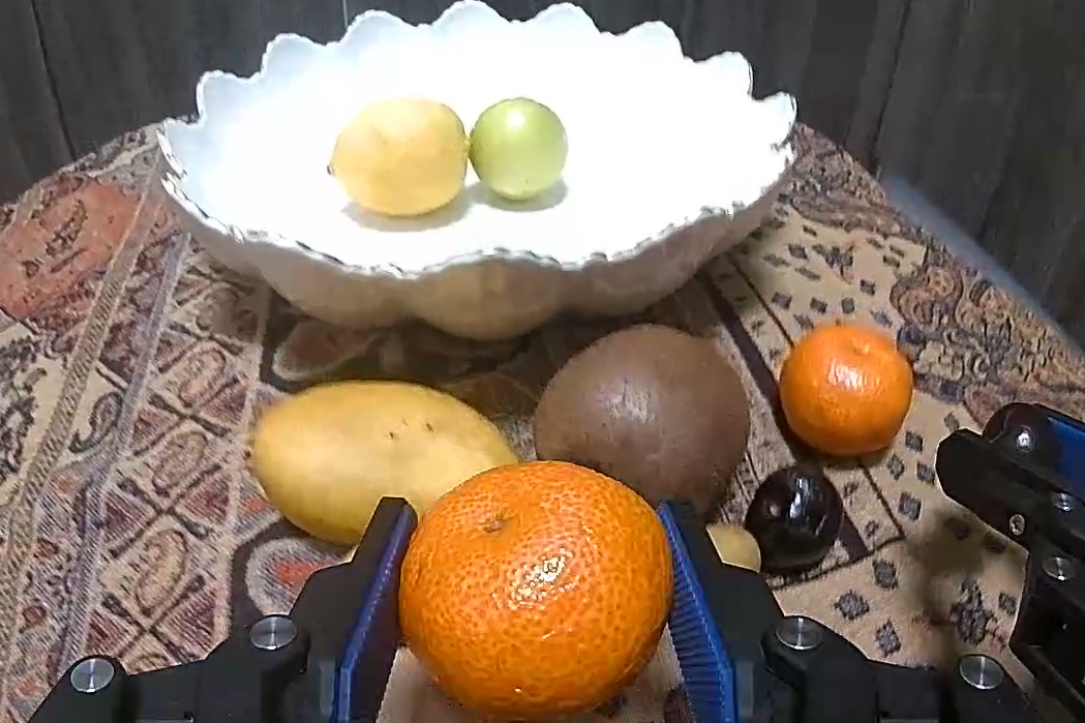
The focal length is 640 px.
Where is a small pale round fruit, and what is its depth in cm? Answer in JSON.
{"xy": [516, 136], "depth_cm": 27.2}
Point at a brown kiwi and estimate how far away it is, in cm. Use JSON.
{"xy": [648, 407], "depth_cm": 15.6}
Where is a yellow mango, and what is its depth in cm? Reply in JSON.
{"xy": [337, 449], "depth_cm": 15.6}
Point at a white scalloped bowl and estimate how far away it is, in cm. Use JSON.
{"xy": [676, 163], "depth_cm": 30.8}
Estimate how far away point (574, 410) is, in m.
0.159
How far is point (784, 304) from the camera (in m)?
0.256
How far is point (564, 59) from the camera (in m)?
0.359
